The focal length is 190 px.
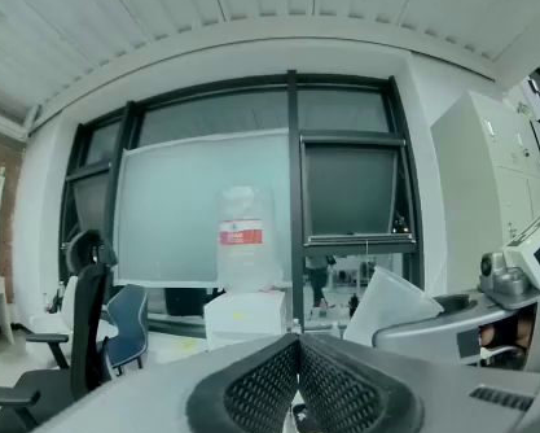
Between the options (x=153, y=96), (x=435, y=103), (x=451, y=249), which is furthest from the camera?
(x=153, y=96)

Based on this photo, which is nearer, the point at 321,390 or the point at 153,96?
the point at 321,390

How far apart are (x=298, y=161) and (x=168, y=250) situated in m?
1.24

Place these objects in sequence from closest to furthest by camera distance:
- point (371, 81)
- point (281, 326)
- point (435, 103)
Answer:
point (281, 326) → point (435, 103) → point (371, 81)

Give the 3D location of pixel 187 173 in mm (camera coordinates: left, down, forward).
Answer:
(702, -373, 1625)

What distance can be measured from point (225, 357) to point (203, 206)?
1.56 meters

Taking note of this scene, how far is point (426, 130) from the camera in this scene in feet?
3.56

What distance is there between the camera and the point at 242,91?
68.91 inches

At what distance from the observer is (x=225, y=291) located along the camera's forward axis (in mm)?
794

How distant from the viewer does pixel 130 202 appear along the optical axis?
1.68m

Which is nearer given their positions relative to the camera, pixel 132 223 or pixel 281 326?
pixel 281 326

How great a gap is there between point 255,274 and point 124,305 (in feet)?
3.29

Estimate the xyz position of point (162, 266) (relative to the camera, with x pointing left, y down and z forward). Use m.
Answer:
(0.908, 0.397, 1.526)

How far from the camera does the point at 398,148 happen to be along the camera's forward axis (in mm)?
1361

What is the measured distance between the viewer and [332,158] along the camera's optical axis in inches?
59.40

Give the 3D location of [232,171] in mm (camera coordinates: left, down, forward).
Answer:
(299, -356, 1558)

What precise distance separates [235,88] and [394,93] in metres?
1.46

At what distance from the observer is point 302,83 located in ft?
5.38

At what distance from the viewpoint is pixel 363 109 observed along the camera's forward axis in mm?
1605

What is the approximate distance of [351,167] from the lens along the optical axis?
4.885 feet

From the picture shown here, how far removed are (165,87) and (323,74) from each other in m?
1.52

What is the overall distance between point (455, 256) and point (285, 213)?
1136mm

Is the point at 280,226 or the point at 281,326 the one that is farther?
the point at 280,226
